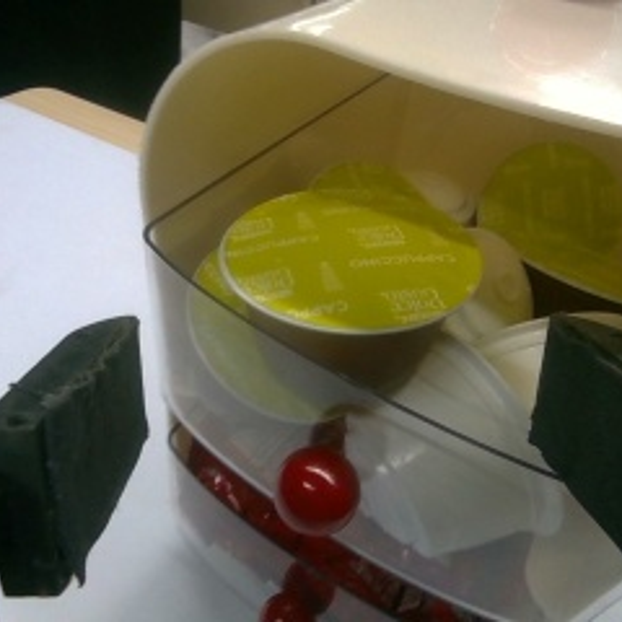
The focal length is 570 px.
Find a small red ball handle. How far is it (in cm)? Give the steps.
Position in the image: (317, 491)
Edge pixels: (278, 491), (358, 491)
Size in pixels = 358 - 278 = 80 px
Actual size ≈ 1.6 cm
Distance = focal length × actual size / size in pixels = 570 × 1.6 / 80 = 11.4 cm
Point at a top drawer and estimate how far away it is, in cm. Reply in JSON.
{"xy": [413, 434], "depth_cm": 10.5}
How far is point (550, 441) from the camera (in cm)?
8.8
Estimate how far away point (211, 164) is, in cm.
13.7
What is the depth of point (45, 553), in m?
0.07
